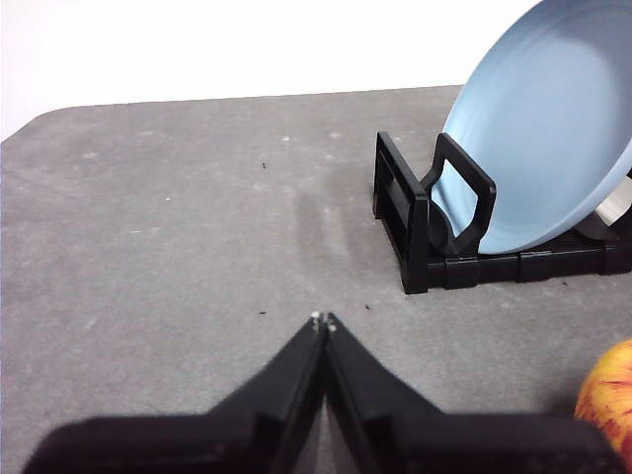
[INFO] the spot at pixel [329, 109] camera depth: 0.671m.
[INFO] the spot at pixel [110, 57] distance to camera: 0.687m.
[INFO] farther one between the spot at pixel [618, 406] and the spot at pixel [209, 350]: The spot at pixel [209, 350].
